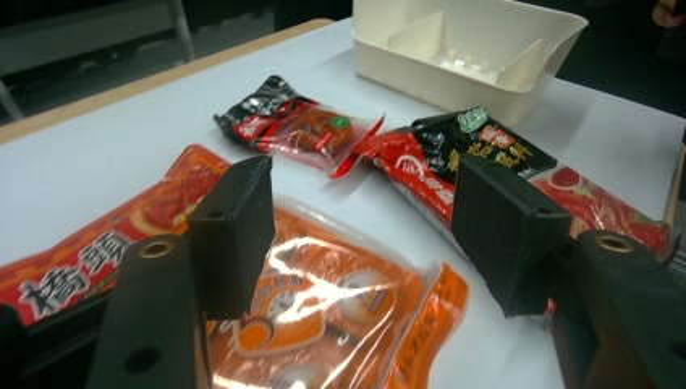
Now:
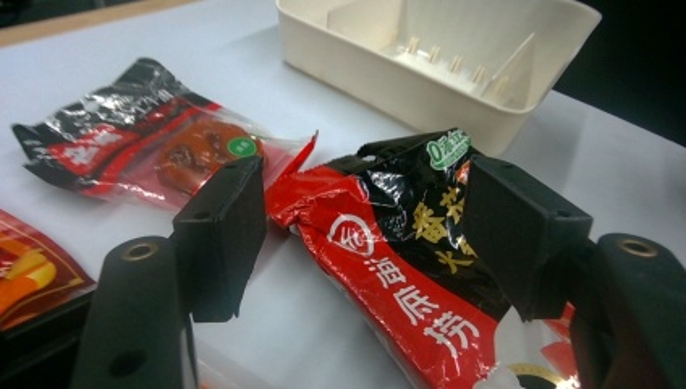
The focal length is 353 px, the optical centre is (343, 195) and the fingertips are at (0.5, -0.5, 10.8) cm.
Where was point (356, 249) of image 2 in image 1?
[413, 173]
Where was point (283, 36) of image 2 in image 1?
[356, 56]
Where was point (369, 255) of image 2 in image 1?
[421, 176]
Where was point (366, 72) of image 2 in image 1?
[416, 74]
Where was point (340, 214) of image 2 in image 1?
[402, 154]
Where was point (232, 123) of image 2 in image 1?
[329, 111]
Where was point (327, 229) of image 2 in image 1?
[395, 161]
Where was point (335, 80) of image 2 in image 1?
[394, 83]
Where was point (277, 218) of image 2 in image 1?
[366, 154]
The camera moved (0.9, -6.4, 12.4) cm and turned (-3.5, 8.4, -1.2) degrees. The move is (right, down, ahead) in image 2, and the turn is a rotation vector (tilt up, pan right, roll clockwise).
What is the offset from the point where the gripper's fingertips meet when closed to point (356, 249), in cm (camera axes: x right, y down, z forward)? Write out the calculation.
Match in image 1: (413, 173)
Lens distortion: small
With the camera's turn undone = (413, 173) rotated by (3.5, -8.4, 1.2) degrees = (361, 153)
Disparity in y = 153 - 249 = -96 px
Pixels from centre = 153 - 195 = -42 px
Depth = (focal length * move down - pixels from centre * move ahead) / disparity = (353 * (-6.4) - (-42) * 12.4) / (-96) = (-2259.2 - (-520.8)) / (-96) = -1738.4 / (-96) = 18.1 cm
Right of the camera = (x - centre x) * depth / focal length = (356 - 343) * 18.1 / 353 = 0.7 cm
Down from the camera = (y - centre y) * depth / focal length = (249 - 195) * 18.1 / 353 = 2.8 cm
Offset = (right, down, depth) - fingertips = (0.7, 2.8, 18.1) - (0.5, -0.5, 10.8) = (0.2, 3.3, 7.3) cm
Is that point where the fingertips would close? no
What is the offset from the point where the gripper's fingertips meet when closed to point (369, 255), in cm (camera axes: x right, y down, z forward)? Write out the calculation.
Match in image 1: (421, 176)
Lens distortion: small
With the camera's turn undone = (421, 176) rotated by (3.5, -8.4, 1.2) degrees = (369, 156)
Disparity in y = 156 - 255 = -99 px
Pixels from centre = 156 - 195 = -39 px
Depth = (focal length * move down - pixels from centre * move ahead) / disparity = (353 * (-6.4) - (-39) * 12.4) / (-99) = (-2259.2 - (-483.6)) / (-99) = -1775.6 / (-99) = 17.9 cm
Right of the camera = (x - centre x) * depth / focal length = (369 - 343) * 17.9 / 353 = 1.3 cm
Down from the camera = (y - centre y) * depth / focal length = (255 - 195) * 17.9 / 353 = 3.0 cm
Offset = (right, down, depth) - fingertips = (1.3, 3.0, 17.9) - (0.5, -0.5, 10.8) = (0.8, 3.5, 7.1) cm
Is that point where the fingertips would close? no
